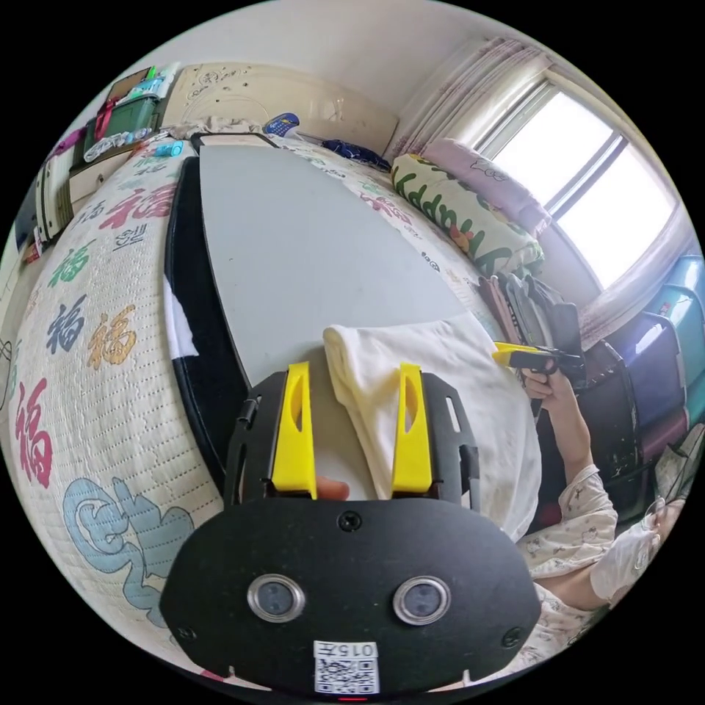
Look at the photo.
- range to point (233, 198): 0.381 m
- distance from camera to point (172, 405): 0.172 m
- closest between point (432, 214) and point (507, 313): point (507, 313)
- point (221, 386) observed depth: 0.207 m
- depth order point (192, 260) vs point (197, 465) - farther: point (192, 260)
